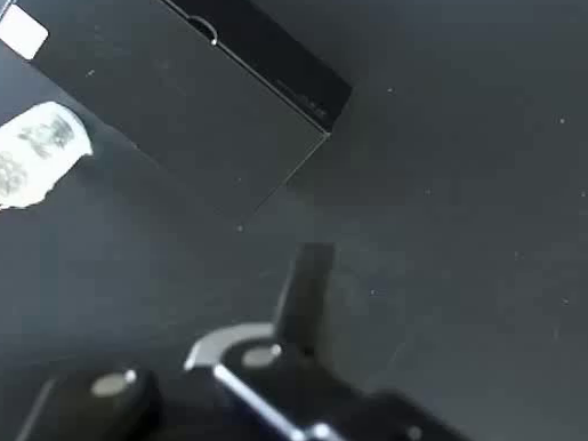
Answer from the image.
Along the viewing direction, how far away is the spot at (x=478, y=334)? Roughly is fine.
666mm
How far is the spot at (x=465, y=285) located from the spot at (x=405, y=38)? Roughly is fine.
204mm
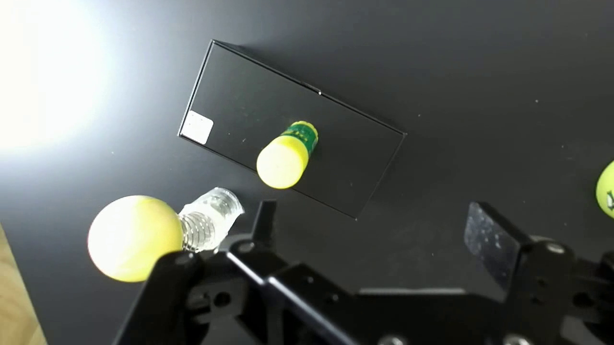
Along the viewing direction, how far away is the glue stick seen at (x=288, y=152)? Roughly is fine.
224mm
How far is the glue stick seen at (x=288, y=152) located from the spot at (x=235, y=132)? Roughly is fine.
133mm
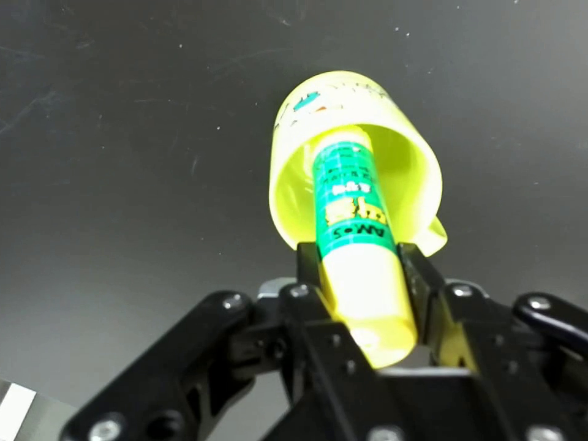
Along the viewing direction, how far away is the glue stick seen at (x=352, y=203)? Roughly is fine.
177mm
How far is the glue stick seen at (x=352, y=203) located from the spot at (x=209, y=261)? Roughly is fine.
211mm
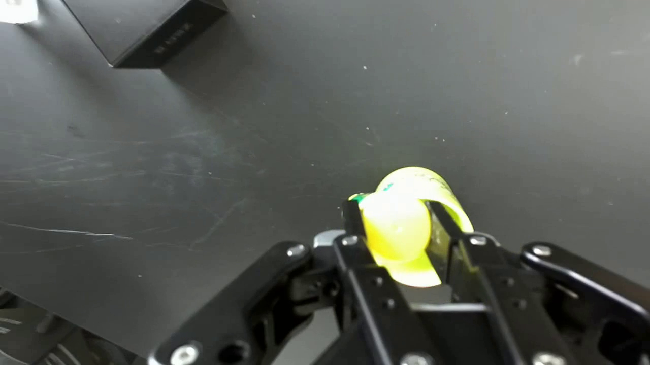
Along the viewing direction, how far away is the glue stick seen at (x=396, y=228)? Roughly is fine.
156mm
How far is the spot at (x=524, y=134) located from the spot at (x=510, y=311)? Roughly is fine.
331mm
